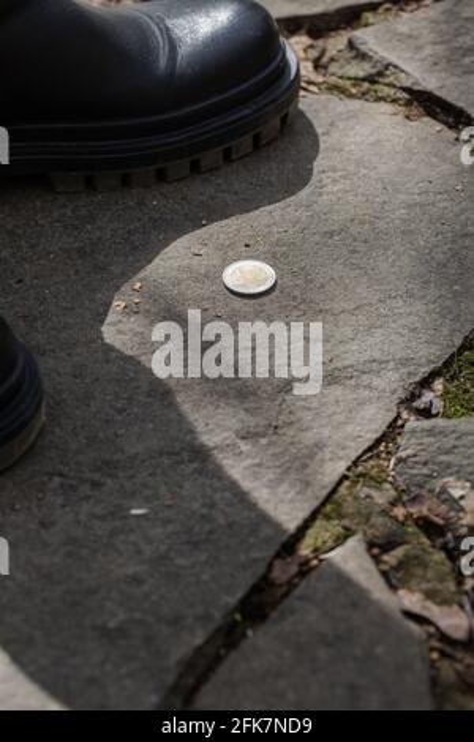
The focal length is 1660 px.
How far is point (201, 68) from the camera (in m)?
0.862
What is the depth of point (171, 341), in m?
0.779
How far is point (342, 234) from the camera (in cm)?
83.9
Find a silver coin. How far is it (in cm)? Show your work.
Location: (248, 278)
Edges: (223, 277), (275, 278)
Size in the image = sqrt((275 - 223)**2 + (278 - 277)**2) = 52 px
Real size ~ 2.5 cm
Depth = focal length * real size / size in the image = 1660 * 2.5 / 52 = 79.8 cm
